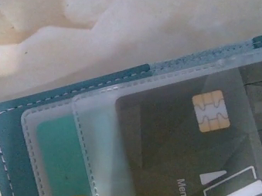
Prompt: what is distance of the card holder @ 3,139 to the camera
[inches] No need to be exact.
Response: 3 inches.

Prompt: what is distance of the point at 232,75 to the camera
[inches] No need to be exact.
Response: 4 inches.

Prompt: what is distance of the black card @ 202,161 to the camera
[inches] No need to be exact.
Response: 4 inches.

Prompt: what is distance of the point at 205,131 to the camera
[inches] No need to be exact.
Response: 4 inches.

